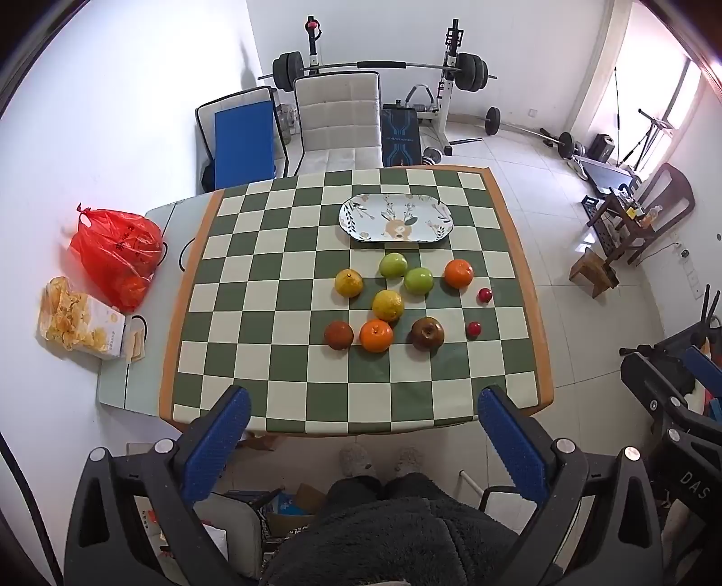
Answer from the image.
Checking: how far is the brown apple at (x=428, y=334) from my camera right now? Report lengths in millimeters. The depth is 490 millimeters.
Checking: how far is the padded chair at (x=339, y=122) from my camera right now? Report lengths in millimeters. The depth is 1123 millimeters.
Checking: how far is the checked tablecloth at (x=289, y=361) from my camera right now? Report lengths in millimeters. The depth is 523 millimeters.
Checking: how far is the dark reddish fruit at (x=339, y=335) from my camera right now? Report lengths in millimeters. The depth is 505 millimeters.
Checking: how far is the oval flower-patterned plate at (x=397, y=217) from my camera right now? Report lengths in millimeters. The depth is 652 millimeters.
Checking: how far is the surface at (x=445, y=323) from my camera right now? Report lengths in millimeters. The depth is 546 millimeters.
